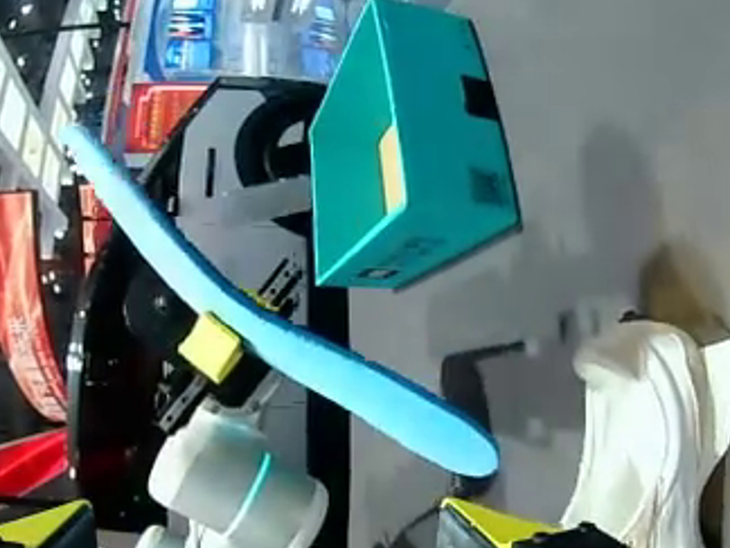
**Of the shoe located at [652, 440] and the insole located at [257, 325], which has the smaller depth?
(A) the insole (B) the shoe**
A

